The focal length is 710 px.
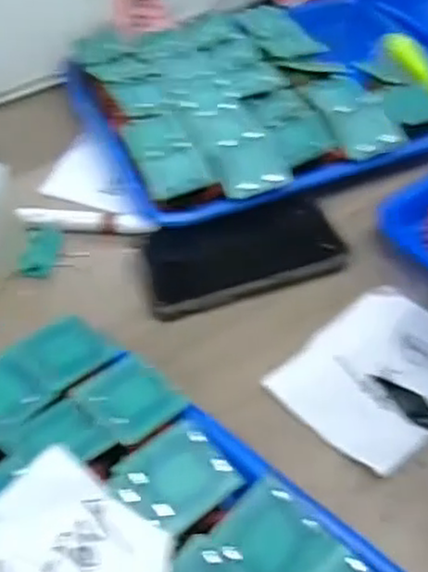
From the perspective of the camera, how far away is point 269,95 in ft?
1.936

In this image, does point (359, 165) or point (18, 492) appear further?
point (359, 165)

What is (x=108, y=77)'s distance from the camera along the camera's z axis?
23.26 inches

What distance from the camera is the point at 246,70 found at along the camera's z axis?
2.014 ft

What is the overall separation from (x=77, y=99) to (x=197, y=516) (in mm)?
410

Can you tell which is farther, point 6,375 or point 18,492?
point 6,375

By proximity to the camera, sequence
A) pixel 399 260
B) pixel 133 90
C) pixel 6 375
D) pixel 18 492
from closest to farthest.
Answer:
pixel 18 492 < pixel 6 375 < pixel 399 260 < pixel 133 90

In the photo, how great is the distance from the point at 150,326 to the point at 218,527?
7.25 inches

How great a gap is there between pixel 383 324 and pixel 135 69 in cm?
30.5

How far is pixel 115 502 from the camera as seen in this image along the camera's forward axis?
1.151 feet

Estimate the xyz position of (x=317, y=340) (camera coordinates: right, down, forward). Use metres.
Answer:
(0.069, 0.036, 0.476)

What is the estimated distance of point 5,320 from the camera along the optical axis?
491 mm

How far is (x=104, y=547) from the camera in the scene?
0.338 meters

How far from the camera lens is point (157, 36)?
0.647 meters

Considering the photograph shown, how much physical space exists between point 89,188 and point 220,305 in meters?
0.154

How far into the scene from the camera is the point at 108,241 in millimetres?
563

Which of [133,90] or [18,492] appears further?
[133,90]

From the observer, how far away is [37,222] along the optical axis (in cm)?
52.1

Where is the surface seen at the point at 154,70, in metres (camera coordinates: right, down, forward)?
(-0.051, -0.185, 0.606)

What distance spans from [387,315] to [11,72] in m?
0.518

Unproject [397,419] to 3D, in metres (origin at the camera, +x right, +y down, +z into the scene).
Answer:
(0.115, 0.083, 0.442)

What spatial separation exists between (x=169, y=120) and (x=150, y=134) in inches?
1.06

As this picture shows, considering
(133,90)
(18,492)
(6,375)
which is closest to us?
(18,492)
